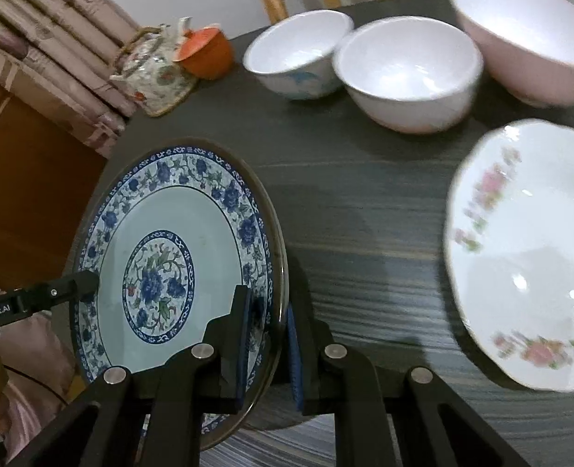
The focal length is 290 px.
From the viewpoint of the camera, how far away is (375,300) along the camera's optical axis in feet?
0.59

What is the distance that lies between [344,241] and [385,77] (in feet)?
0.50

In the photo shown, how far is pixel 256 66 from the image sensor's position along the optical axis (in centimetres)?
25.5

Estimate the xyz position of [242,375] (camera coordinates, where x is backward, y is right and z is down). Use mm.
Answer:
(-74, -12, 40)

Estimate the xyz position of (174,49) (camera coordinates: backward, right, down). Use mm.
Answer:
(-362, -174, -291)

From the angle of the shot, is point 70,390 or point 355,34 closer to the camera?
point 355,34

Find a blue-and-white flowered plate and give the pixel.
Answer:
(172, 260)

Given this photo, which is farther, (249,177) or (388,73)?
(388,73)

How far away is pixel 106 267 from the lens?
18.8 cm

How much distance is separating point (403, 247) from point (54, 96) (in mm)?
909

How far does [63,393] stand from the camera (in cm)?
69.6

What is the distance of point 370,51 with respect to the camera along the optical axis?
20.5 centimetres

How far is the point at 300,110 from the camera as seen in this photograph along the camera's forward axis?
0.28 metres

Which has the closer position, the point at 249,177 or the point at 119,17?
the point at 249,177

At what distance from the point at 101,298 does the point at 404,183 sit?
246 mm

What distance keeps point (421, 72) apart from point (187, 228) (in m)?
0.23

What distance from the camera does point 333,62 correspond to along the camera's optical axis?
0.21m

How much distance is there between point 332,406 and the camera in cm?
6.6
